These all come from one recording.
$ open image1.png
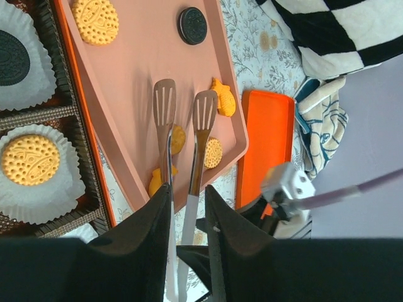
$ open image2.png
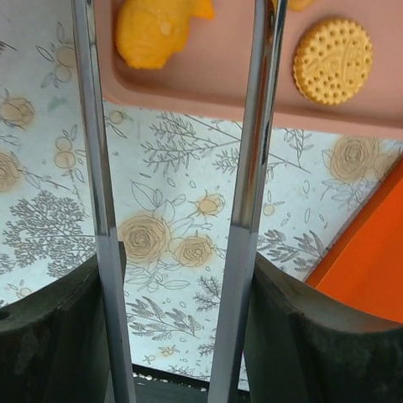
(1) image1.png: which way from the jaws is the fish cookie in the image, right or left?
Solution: left
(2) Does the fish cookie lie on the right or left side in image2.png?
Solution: right
